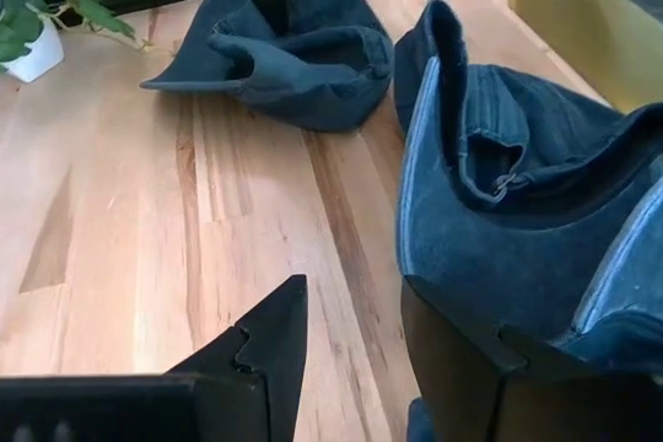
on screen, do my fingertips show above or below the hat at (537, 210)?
below
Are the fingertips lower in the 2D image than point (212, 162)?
yes
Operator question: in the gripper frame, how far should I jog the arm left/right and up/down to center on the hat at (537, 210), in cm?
right: 12.0; down: 2.3
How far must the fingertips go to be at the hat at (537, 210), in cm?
18.2
